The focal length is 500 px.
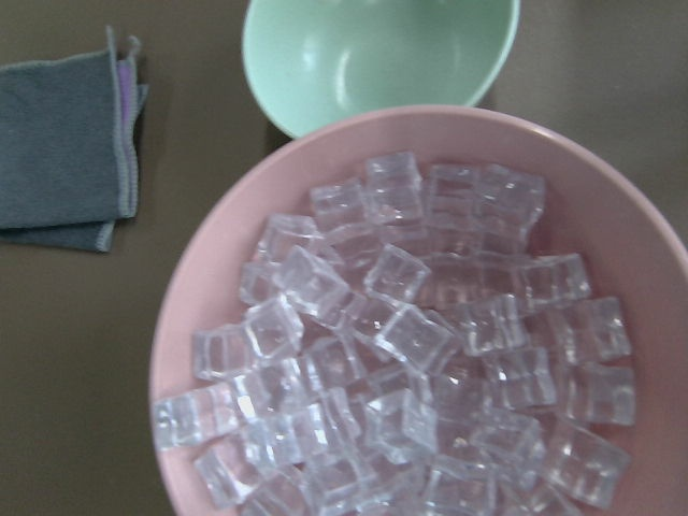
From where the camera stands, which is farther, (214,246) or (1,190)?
(1,190)

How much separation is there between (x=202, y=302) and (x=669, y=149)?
0.784 ft

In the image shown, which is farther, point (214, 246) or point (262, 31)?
point (262, 31)

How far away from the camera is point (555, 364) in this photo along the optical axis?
212 mm

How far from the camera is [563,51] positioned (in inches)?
10.66

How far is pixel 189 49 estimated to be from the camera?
1.104 feet

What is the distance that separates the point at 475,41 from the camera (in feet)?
0.872

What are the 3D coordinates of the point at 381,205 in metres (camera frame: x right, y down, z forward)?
(0.016, -0.023, 0.226)

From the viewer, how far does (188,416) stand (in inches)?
7.68

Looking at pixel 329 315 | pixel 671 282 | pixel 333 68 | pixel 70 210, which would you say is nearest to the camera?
pixel 671 282

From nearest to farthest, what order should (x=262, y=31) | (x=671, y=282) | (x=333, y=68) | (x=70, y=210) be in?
1. (x=671, y=282)
2. (x=262, y=31)
3. (x=333, y=68)
4. (x=70, y=210)

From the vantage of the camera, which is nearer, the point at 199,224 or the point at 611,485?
the point at 611,485

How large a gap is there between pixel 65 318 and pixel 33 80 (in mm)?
176

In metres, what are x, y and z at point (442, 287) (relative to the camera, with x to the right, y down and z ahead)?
(0.046, 0.015, 0.236)

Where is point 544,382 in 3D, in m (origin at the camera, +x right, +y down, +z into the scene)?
(0.083, 0.052, 0.207)

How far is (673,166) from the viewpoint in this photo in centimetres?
24.8

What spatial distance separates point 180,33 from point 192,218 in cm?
13.1

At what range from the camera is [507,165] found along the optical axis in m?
0.200

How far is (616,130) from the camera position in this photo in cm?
25.8

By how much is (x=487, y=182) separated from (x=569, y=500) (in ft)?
0.422

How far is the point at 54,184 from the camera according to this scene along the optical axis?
34.0 cm

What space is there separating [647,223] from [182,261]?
0.170 meters

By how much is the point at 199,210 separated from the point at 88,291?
0.096 m
